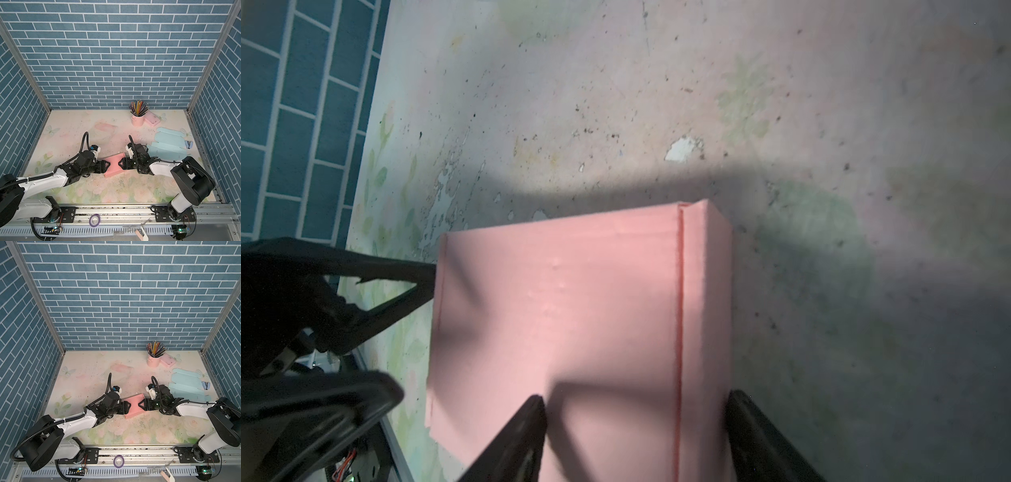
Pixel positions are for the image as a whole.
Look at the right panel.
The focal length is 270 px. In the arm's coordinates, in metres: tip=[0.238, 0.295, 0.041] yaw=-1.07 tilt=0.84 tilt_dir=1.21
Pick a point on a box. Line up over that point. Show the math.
Box: at (575, 313)
Going straight down, the gripper lands at: (629, 407)
Offset right in the image ≈ -0.013 m
Offset up in the image ≈ 0.030 m
Image right, in the arm's axes = (cos(yaw), sin(yaw)) = (cos(-1.07), sin(-1.07)) = (0.480, -0.877)
Image up, in the arm's axes = (-sin(yaw), cos(yaw)) = (0.877, 0.480)
Move = offset right · image right + offset up · image up = -0.013 · (0.480, -0.877) + 0.030 · (0.877, 0.480) = (0.020, 0.026) m
Target = tip + move = (0.238, 0.295) + (0.020, 0.026) = (0.258, 0.321) m
Distance to move = √(0.020² + 0.026²) = 0.033 m
Lined up to begin with (within 0.02 m)? 0.033 ≥ 0.02, so no
